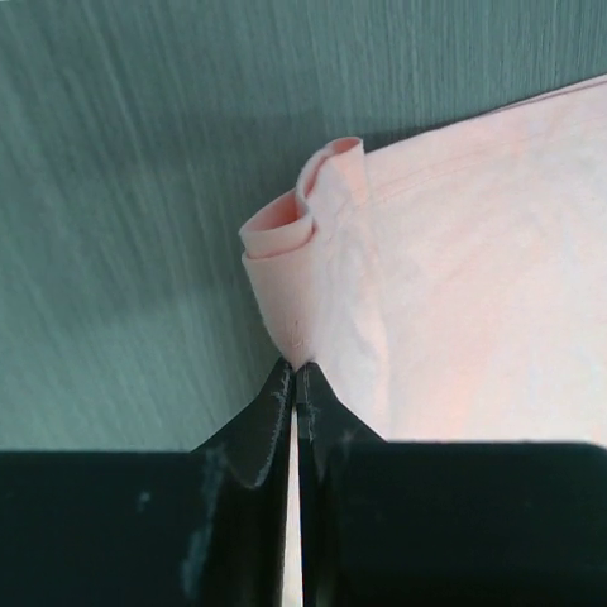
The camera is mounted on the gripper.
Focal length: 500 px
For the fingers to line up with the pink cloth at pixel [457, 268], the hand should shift 0.090 metres right.
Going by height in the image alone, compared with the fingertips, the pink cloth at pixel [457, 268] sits higher.
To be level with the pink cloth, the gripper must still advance 0.117 metres.
